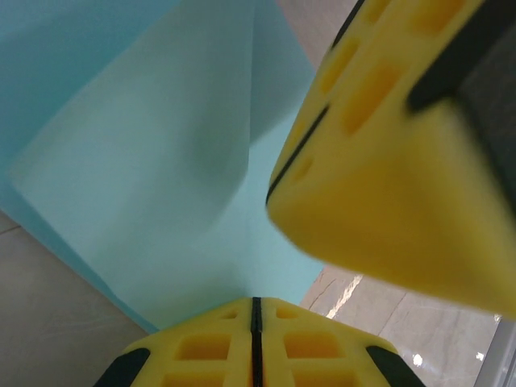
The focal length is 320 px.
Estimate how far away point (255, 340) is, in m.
0.07
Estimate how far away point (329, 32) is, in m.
0.12
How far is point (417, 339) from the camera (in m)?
0.15
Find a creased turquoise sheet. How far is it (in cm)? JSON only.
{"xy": [143, 177], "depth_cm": 7.9}
